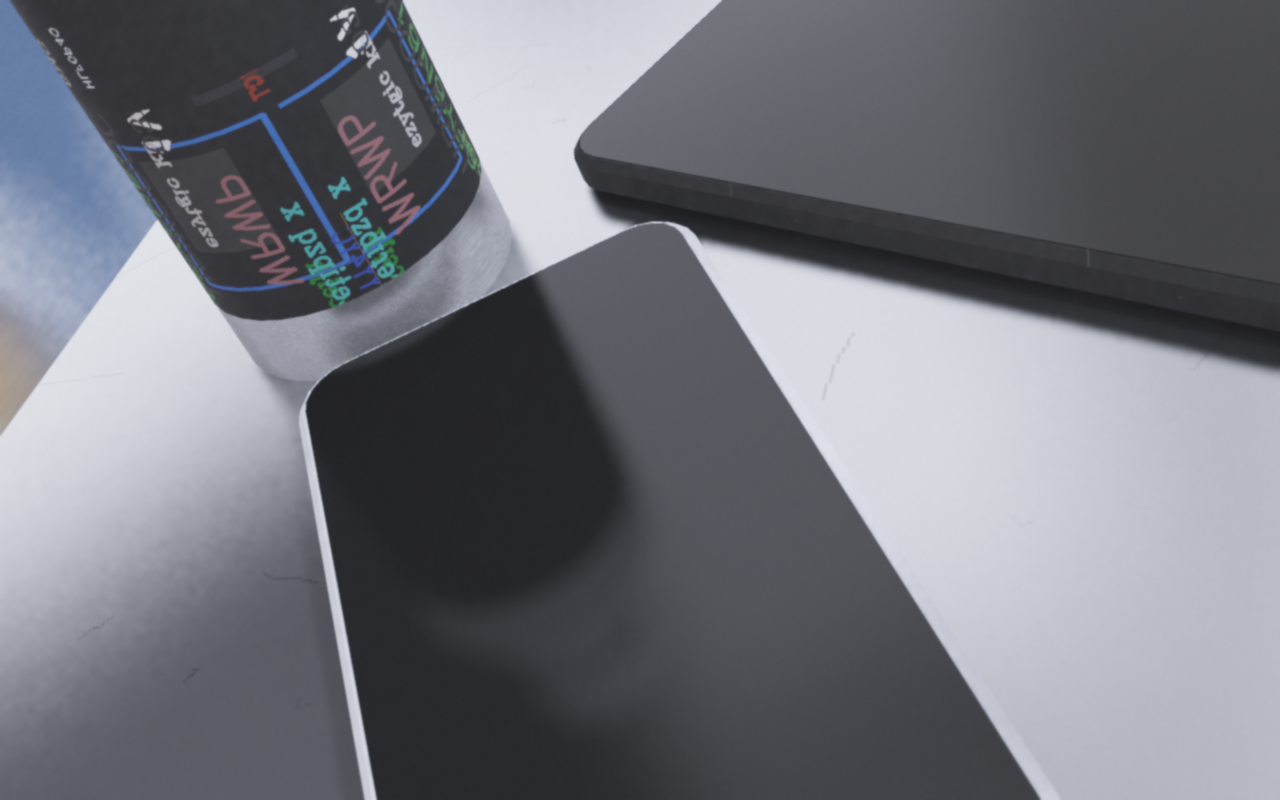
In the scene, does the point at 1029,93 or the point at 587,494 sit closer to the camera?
the point at 587,494

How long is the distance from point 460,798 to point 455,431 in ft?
0.227

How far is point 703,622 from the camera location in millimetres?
190

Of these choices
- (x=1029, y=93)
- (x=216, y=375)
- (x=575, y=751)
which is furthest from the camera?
(x=216, y=375)

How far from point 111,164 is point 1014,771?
2.007 meters

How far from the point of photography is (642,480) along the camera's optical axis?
213 mm

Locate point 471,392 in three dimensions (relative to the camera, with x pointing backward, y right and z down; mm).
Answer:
(-242, -27, -1)

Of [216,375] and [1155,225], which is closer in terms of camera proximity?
[1155,225]

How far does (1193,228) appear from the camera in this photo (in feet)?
0.698

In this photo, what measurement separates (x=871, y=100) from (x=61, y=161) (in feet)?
6.544

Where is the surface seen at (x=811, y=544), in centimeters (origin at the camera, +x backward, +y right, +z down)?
(-19.4, 2.2, 1.9)

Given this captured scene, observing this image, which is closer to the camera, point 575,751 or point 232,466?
point 575,751

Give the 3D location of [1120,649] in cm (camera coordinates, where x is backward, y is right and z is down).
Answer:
(-17.6, 5.6, 2.9)

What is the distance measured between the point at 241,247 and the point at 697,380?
3.33 inches

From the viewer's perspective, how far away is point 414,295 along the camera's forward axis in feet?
0.873

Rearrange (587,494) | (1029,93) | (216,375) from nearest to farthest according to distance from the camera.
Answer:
(587,494) → (1029,93) → (216,375)

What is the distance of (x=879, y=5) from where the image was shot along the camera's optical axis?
0.946 ft

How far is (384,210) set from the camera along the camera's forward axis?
0.840 ft

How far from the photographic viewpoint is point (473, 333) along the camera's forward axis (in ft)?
0.834

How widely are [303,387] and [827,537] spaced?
4.71 inches

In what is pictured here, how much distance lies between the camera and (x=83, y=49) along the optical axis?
0.761 feet

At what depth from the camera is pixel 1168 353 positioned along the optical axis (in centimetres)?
20.8
